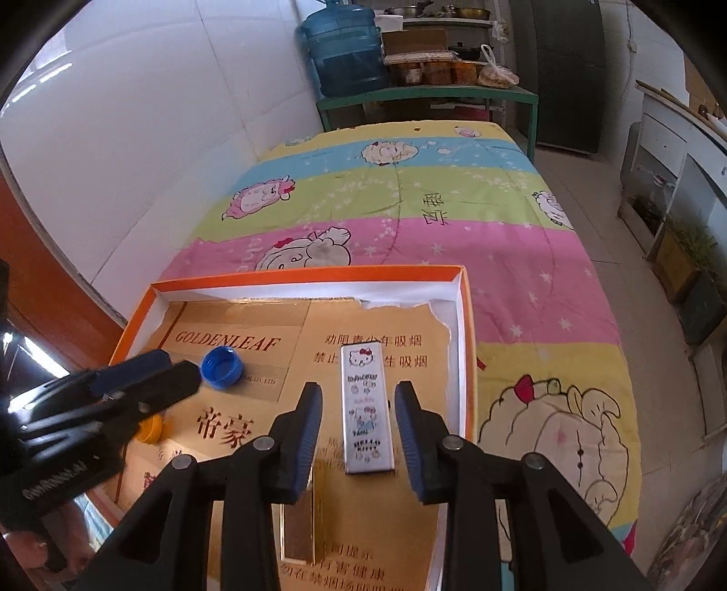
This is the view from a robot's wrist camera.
So how far away from us is the point at column 361, row 378 in this picture (centimetres)? Just the number. 15.5
At what distance from the camera does the point at column 553, row 250 appear (centimetres)? Just the number. 20.0
Is the point at column 335, row 541 less than 5.7 cm from the camera? nope
Determine whether the point at column 201, row 108 is positioned at a distance of less than 20 cm from the camera. nope
Give me the range from the camera to the point at column 467, row 98. (in centimetres) Just the number. 132.5
Report the depth value at the point at column 230, row 308. (in centimetres) Just the number. 22.7
